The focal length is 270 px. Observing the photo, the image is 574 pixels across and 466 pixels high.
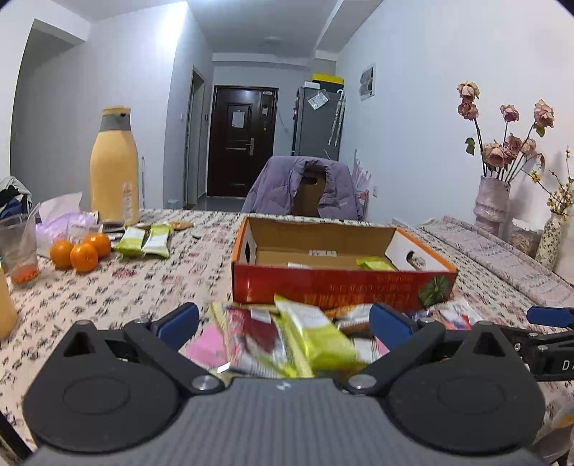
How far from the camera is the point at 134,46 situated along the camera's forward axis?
2022 mm

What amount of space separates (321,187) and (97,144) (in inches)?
42.15

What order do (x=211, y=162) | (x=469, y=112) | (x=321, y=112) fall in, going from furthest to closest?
(x=211, y=162), (x=321, y=112), (x=469, y=112)

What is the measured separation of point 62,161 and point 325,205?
3130 mm

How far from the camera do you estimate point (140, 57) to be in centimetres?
208.5

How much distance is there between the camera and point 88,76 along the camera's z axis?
2.033 metres

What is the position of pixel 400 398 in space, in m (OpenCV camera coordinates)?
(0.027, 0.037, 0.049)

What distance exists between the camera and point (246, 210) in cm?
139.2

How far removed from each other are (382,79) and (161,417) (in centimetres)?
241.5

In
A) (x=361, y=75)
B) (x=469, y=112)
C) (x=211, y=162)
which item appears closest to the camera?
(x=469, y=112)

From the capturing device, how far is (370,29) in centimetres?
196.6

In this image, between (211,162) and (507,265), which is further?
(211,162)

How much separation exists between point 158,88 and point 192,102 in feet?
4.296

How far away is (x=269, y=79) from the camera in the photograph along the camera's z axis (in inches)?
164.83

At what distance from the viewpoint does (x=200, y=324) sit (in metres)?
0.294

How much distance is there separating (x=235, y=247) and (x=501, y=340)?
0.317 metres

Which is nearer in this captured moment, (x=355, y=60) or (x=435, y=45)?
(x=435, y=45)

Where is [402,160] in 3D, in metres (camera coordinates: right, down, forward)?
(0.794, -0.530, 1.629)

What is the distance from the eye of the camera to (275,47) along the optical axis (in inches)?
137.87

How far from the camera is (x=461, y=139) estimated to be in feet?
3.376

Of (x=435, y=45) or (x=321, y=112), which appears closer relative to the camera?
(x=435, y=45)

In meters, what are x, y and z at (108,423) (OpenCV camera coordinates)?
(-0.037, 0.038, 0.036)

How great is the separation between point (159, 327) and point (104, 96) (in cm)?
326.4
